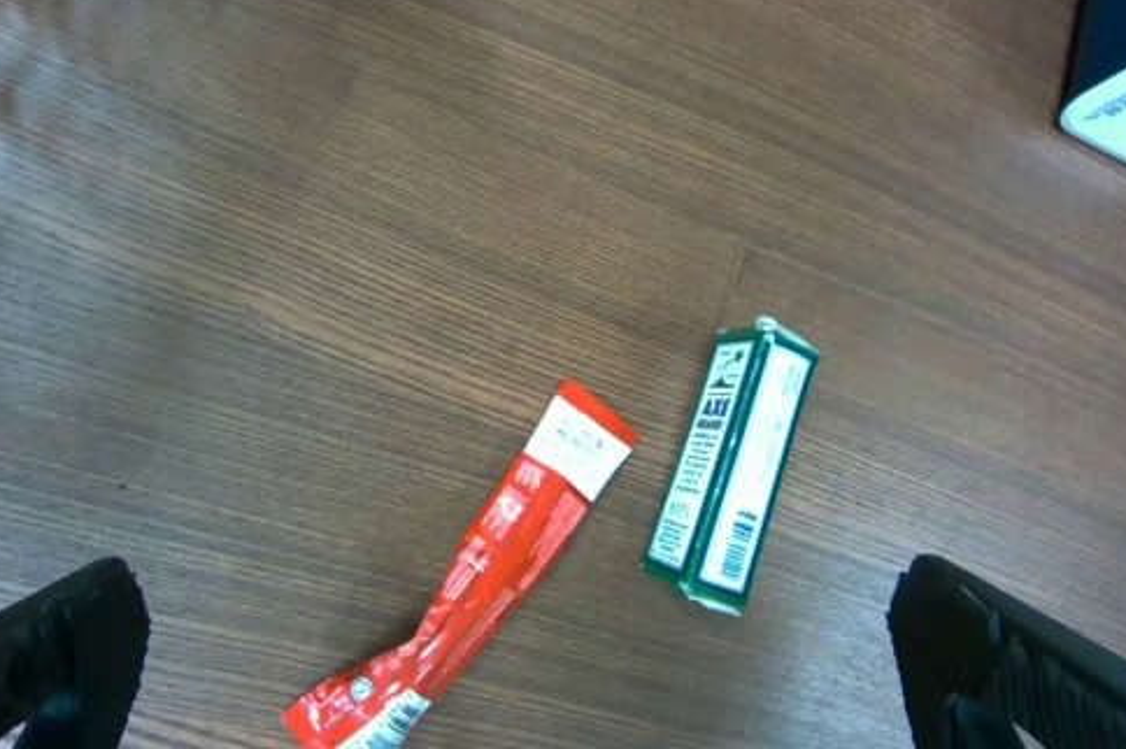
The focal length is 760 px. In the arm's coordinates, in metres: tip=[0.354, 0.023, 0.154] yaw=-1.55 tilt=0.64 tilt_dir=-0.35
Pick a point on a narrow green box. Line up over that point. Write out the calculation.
Narrow green box: at (740, 436)
Spot straight below the gripper: (390, 496)
Error right in the image: about 0.115 m
Error up in the image: about 0.021 m
Image right, in the arm's axes = (cos(yaw), sin(yaw)) = (cos(-1.55), sin(-1.55)) = (0.021, -1.000)
Image up, in the arm's axes = (-sin(yaw), cos(yaw)) = (1.000, 0.021)
Move = error right * image right + error up * image up = 0.115 * (0.021, -1.000) + 0.021 * (1.000, 0.021) = (0.023, -0.115) m
Goal = tip + move = (0.354, 0.023) + (0.023, -0.115) = (0.377, -0.092) m
Distance to move = sqrt(0.023^2 + (-0.115)^2) = 0.117 m
Lined up to begin with (within 0.02 m)? 0.117 >= 0.02, so no
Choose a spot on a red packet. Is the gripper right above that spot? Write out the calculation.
Red packet: at (364, 705)
Spot straight below the gripper: (390, 496)
Error right in the image: about -0.007 m
Error up in the image: about -0.065 m
Image right, in the arm's axes = (cos(yaw), sin(yaw)) = (cos(-1.55), sin(-1.55)) = (0.021, -1.000)
Image up, in the arm's axes = (-sin(yaw), cos(yaw)) = (1.000, 0.021)
Move = error right * image right + error up * image up = -0.007 * (0.021, -1.000) + (-0.065) * (1.000, 0.021) = (-0.065, 0.006) m
Goal = tip + move = (0.354, 0.023) + (-0.065, 0.006) = (0.289, 0.029) m
Distance to move = sqrt((-0.065)^2 + 0.006^2) = 0.065 m
Lined up (within 0.02 m)? 0.065 >= 0.02, so no
